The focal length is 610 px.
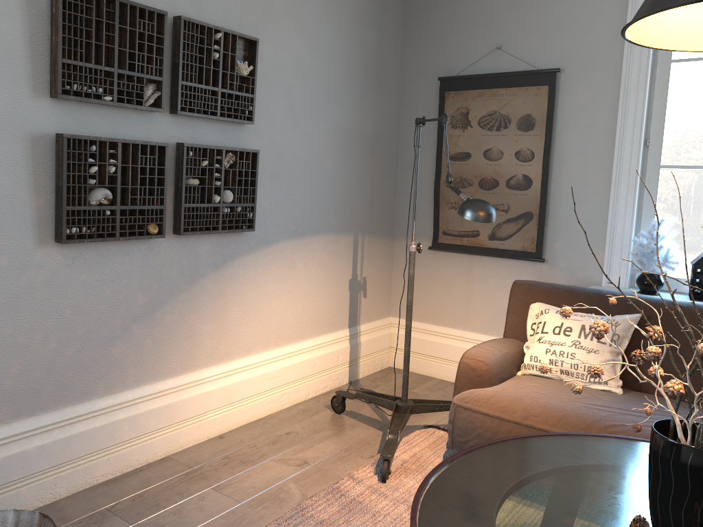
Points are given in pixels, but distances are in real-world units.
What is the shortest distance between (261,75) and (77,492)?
2.11 m

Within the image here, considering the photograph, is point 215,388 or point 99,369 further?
point 215,388

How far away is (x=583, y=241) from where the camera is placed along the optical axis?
3.55 m

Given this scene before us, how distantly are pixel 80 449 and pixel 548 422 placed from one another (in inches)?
74.7

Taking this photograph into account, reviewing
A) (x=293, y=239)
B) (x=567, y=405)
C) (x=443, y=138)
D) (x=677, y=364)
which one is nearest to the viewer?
(x=567, y=405)

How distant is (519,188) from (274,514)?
236cm

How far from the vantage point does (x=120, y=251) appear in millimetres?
2582

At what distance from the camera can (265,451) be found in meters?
2.93

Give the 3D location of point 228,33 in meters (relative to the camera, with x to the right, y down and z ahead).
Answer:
(-0.57, -1.05, 2.84)

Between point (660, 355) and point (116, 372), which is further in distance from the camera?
point (116, 372)

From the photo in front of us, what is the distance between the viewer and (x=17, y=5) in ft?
7.05

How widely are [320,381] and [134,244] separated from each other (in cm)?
157

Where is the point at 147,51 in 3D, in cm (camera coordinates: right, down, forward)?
(-85, -87, 255)

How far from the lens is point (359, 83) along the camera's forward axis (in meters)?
3.80

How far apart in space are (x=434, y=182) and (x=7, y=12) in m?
2.63

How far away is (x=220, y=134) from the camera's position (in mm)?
2948

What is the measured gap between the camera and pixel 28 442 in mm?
2324

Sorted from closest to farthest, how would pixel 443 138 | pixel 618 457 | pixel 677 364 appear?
pixel 618 457, pixel 677 364, pixel 443 138

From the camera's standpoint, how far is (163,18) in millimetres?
2550

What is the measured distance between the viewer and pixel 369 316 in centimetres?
417

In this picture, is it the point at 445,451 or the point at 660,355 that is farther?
the point at 445,451

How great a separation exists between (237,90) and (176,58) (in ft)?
1.30

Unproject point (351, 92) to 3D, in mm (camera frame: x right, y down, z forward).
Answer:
(-2, -1025, 3745)
